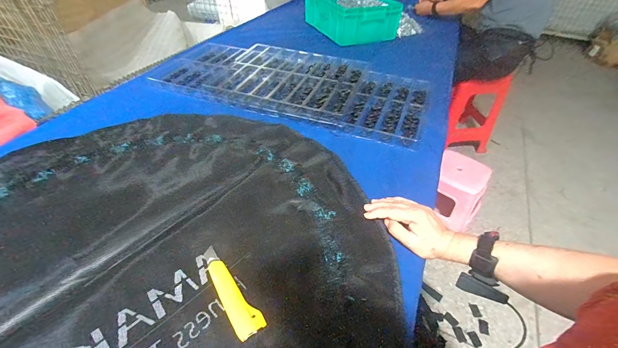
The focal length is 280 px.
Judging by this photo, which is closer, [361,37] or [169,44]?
[361,37]

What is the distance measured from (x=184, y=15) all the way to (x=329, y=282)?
2719 millimetres

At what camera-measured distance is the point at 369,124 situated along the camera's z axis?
2.437ft

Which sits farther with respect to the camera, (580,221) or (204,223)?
(580,221)

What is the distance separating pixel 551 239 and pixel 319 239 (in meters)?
1.642

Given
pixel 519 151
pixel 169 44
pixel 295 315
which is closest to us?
pixel 295 315

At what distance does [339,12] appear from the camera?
115.4 cm

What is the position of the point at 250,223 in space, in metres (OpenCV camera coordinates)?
(-0.112, 0.094, 0.526)

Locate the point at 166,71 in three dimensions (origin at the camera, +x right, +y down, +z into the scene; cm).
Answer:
(-50.3, -36.0, 97.5)

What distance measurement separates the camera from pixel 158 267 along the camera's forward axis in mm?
458

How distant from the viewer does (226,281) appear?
0.433m

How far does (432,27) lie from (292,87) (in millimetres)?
992

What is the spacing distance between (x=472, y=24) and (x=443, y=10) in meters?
0.180

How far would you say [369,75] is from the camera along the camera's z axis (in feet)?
3.103

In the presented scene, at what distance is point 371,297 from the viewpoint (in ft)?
1.417

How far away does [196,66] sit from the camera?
1022mm

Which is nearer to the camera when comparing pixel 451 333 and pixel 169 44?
pixel 451 333

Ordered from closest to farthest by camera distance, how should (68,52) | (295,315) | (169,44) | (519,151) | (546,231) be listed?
(295,315), (68,52), (546,231), (519,151), (169,44)

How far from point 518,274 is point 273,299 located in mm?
359

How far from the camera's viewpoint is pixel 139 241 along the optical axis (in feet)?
1.689

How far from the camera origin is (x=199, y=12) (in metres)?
2.302

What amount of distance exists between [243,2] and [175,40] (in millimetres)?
614

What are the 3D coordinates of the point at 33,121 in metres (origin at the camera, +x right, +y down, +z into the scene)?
(-1.146, -0.217, 1.154)
